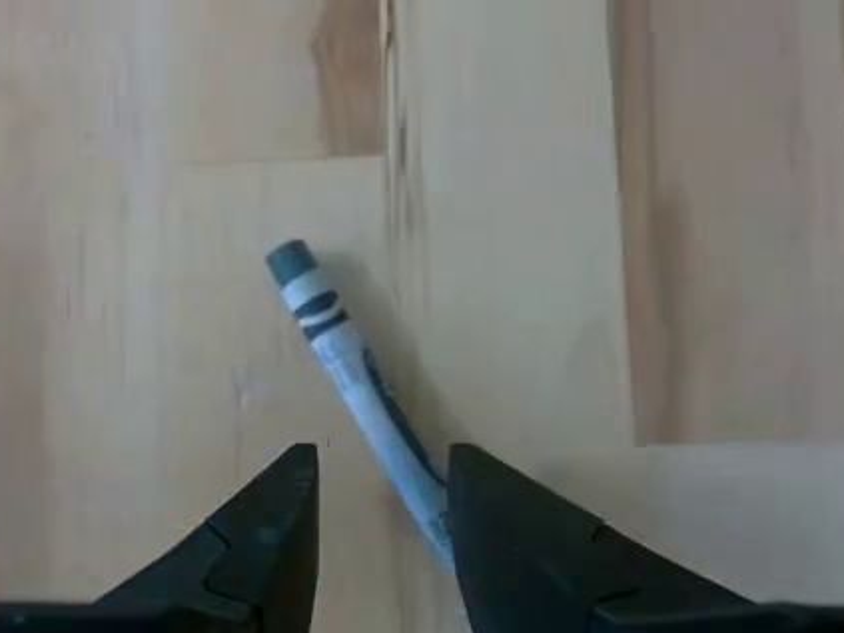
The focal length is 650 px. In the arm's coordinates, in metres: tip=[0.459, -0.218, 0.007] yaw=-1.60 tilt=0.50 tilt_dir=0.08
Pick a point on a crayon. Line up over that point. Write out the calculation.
Crayon: pixel (348, 370)
Going straight down, the gripper lands at: (390, 477)
Error right in the image ≈ -0.008 m
Error up in the image ≈ 0.019 m
Image right, in the arm's axes = (cos(yaw), sin(yaw)) = (cos(-1.60), sin(-1.60)) = (-0.029, -1.000)
Image up, in the arm's axes = (-sin(yaw), cos(yaw)) = (1.000, -0.029)
Move = error right × image right + error up × image up = -0.008 × (-0.029, -1.000) + 0.019 × (1.000, -0.029) = (0.019, 0.007) m
New position = tip + move = (0.459, -0.218) + (0.019, 0.007) = (0.478, -0.211) m
Length of the move = √(0.019² + 0.007²) = 0.02025 m
Lined up already (within 0.02 m)? 0.02025 ≥ 0.02, so no
